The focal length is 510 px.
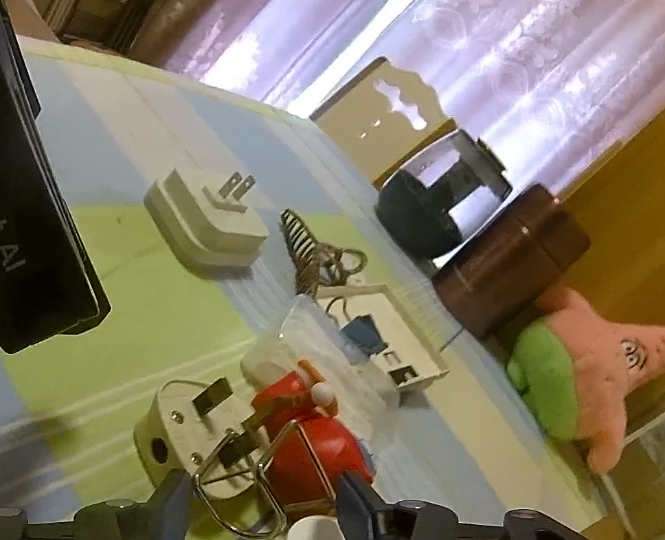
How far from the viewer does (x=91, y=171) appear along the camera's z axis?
245 millimetres

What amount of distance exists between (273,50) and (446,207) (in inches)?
51.71

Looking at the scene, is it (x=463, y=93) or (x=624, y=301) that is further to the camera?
(x=463, y=93)

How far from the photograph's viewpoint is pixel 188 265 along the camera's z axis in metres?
0.250

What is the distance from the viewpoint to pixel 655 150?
0.590 m

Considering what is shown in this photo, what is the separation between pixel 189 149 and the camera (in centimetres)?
35.6

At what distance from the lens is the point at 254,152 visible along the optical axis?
45.6 centimetres

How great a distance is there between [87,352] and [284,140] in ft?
1.429

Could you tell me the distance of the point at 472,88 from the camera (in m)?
1.461

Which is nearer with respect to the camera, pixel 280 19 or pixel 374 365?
pixel 374 365

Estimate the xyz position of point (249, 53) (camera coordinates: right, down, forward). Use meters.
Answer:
(-0.270, -0.784, 1.724)

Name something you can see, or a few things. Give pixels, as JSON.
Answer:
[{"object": "wire rack", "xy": [246, 487]}]

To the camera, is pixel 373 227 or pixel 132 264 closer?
pixel 132 264

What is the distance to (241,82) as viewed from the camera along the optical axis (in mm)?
1746

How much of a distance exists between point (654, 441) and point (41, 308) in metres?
0.712

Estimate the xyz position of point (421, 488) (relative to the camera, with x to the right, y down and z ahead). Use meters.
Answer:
(0.051, 0.116, 0.259)

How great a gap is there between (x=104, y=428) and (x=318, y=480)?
0.245 feet

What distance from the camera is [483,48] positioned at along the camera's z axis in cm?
144.7
